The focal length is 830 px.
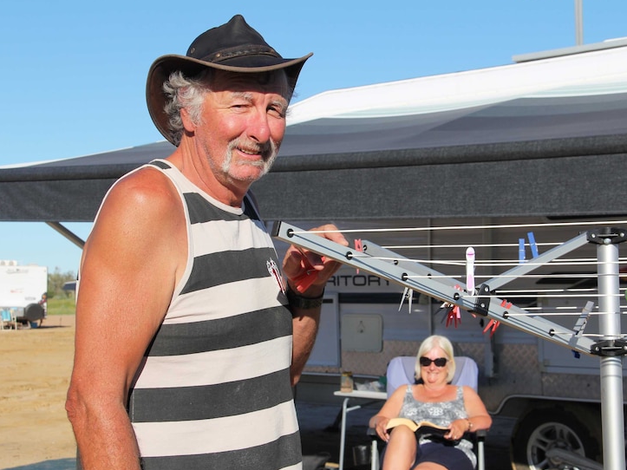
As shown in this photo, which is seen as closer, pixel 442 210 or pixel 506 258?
pixel 442 210

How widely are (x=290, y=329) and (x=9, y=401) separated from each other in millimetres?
10234

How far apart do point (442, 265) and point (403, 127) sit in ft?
3.82

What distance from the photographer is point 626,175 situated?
3.30 metres

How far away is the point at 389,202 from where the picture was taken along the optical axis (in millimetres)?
3842

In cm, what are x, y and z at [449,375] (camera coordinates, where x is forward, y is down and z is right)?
(544, 92, 89)

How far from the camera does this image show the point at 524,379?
566cm

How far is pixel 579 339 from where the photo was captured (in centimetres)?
211

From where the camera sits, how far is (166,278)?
1.54 metres

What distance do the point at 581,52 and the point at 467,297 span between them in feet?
16.5

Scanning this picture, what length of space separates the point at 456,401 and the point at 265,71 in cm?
394

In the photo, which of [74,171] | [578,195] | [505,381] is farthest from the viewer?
[505,381]

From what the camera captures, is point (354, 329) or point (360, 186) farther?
point (354, 329)

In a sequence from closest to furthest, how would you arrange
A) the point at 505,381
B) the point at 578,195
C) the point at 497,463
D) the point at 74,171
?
the point at 578,195 → the point at 74,171 → the point at 505,381 → the point at 497,463

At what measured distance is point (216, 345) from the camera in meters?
1.62

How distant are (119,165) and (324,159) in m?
1.36

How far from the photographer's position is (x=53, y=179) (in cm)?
494

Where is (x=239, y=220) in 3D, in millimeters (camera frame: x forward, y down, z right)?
(1805, -31, -159)

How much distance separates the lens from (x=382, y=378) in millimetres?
6227

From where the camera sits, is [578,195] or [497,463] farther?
[497,463]

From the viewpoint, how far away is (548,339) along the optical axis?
85.3 inches

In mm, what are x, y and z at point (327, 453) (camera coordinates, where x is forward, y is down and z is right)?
(6370, 1674, 106)

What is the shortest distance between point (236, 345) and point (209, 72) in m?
0.57
